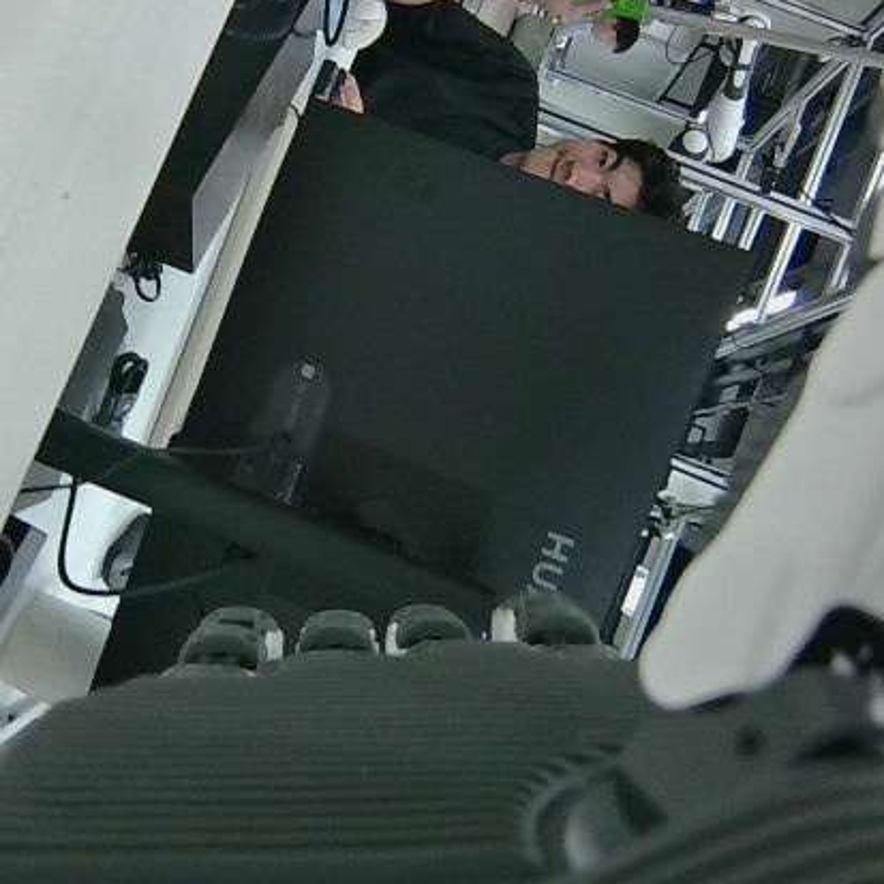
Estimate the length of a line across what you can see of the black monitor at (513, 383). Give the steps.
Real size ≈ 31.4 cm
Edges: (238, 277), (677, 446)
Size in the image = sqrt((677 - 238)^2 + (446 - 277)^2) = 470 px
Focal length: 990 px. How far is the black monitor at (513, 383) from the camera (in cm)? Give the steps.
Distance from the camera = focal length * real size / size in the image = 990 * 31.4 / 470 = 66.1 cm
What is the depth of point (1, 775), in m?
0.087
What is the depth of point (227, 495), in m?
0.598
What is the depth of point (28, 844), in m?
0.081
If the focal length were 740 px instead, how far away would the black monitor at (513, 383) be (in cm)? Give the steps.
Distance from the camera = focal length * real size / size in the image = 740 * 31.4 / 470 = 49.4 cm
